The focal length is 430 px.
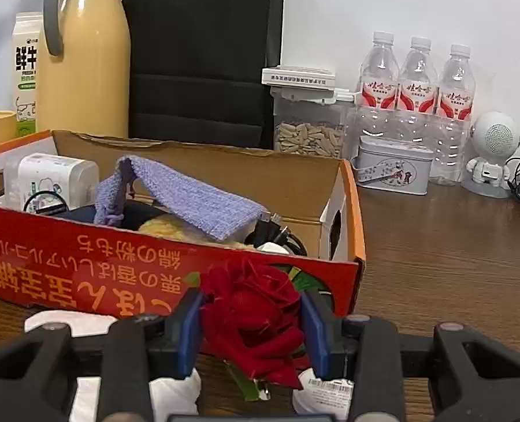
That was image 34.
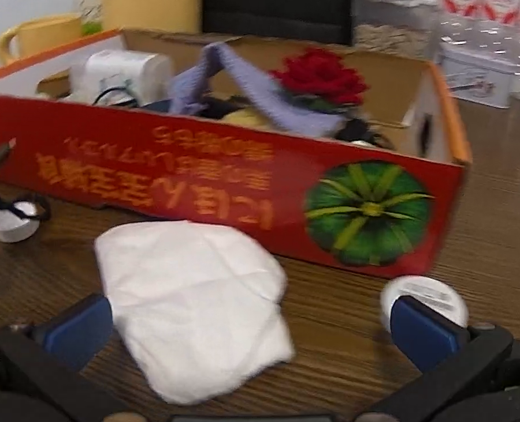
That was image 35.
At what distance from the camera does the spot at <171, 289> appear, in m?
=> 0.173 metres, roughly.
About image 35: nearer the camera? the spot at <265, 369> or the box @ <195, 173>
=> The spot at <265, 369>, it seems.
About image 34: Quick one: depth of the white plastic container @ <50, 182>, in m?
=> That's 0.331 metres.
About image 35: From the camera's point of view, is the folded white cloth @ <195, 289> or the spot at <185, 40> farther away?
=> The spot at <185, 40> is deeper.
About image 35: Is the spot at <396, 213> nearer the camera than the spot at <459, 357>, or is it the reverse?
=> The spot at <459, 357>, I think.
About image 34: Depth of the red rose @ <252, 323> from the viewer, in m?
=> Estimated at 0.133 metres.
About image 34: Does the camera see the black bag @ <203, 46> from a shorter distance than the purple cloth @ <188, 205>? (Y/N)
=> N
